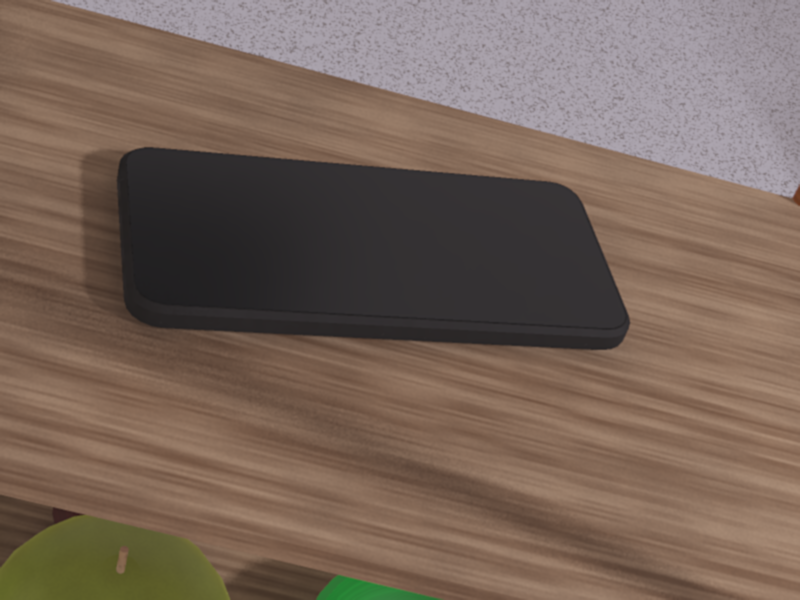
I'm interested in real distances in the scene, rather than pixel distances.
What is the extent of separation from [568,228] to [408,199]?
0.163 feet

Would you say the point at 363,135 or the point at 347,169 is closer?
the point at 347,169

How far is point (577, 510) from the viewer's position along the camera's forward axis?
1.197 feet

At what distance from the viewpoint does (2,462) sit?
33.2cm

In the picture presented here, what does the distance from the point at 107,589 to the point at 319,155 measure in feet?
0.48

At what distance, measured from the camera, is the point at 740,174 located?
2.02m

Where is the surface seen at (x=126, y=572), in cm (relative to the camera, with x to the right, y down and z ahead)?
(-8.2, 8.2, 43.7)

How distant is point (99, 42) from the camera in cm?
46.3

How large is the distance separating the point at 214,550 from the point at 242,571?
0.01 metres

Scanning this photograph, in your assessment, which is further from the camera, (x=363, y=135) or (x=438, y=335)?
(x=363, y=135)

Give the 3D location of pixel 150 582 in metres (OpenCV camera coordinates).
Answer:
(-0.075, 0.085, 0.437)

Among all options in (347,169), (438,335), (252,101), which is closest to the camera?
(438,335)

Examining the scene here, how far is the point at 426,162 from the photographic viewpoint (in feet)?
1.50

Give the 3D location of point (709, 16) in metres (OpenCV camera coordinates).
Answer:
(0.497, -0.455, 2.340)

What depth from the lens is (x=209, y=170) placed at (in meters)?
0.41

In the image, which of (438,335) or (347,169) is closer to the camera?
(438,335)

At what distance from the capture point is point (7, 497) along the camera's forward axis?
1.768ft

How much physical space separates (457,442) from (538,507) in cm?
2.7

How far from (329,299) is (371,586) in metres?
0.17

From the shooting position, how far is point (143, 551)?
0.45 meters

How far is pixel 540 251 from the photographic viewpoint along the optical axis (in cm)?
42.5

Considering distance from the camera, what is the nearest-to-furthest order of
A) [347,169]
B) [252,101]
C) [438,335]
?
[438,335], [347,169], [252,101]
